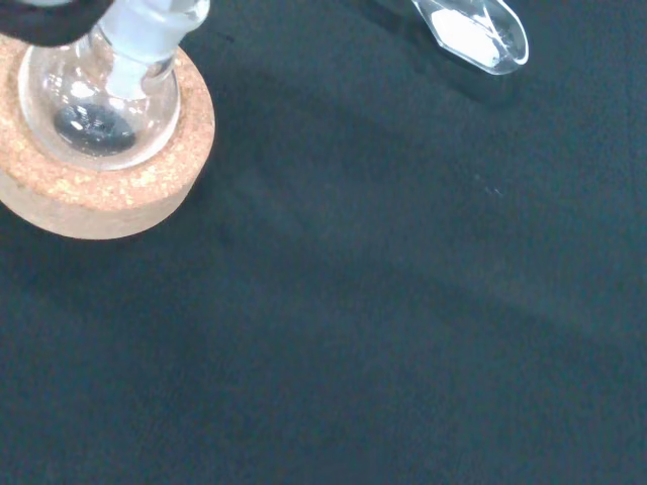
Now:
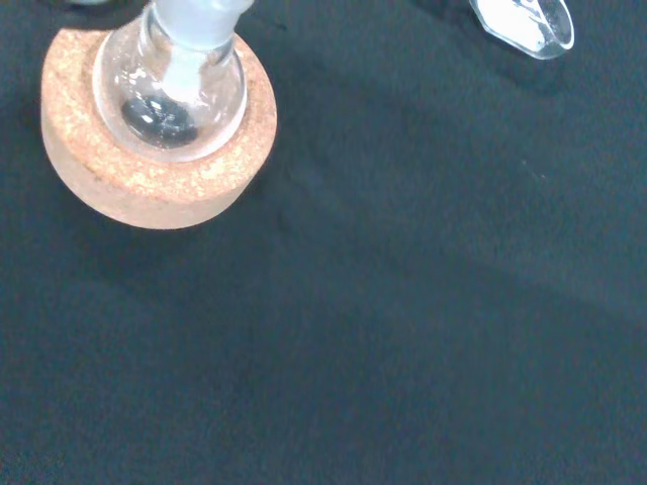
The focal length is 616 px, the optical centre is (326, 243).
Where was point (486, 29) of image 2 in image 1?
[440, 44]
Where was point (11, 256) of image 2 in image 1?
out of view
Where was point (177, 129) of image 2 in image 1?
[106, 137]
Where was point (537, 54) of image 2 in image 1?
[492, 69]
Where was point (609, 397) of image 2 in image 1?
[560, 413]
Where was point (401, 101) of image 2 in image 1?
[352, 114]
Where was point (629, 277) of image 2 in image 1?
[583, 292]
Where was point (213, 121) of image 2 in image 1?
[147, 129]
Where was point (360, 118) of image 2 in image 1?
[309, 130]
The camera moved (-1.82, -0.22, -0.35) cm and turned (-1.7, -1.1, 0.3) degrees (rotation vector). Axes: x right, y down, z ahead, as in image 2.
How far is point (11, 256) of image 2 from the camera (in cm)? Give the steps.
Match in image 1: out of view, so can't triangulate
Estimated depth ≈ 20.4 cm
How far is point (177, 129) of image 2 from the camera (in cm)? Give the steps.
Match in image 1: (106, 137)
Lens distortion: small
Without the rotation = (106, 137) rotated by (1.7, 1.1, -0.3) degrees = (117, 120)
Disparity in x = 117 - 177 = -60 px
Pixels from centre = 117 - 326 = -209 px
Depth = (focal length * move right - pixels from centre * move ahead) / disparity = (616 * (-1.82) - (-209) * (-0.35)) / (-60) = (-1121.12 - 73.15) / (-60) = -1194.27 / (-60) = 19.9 cm
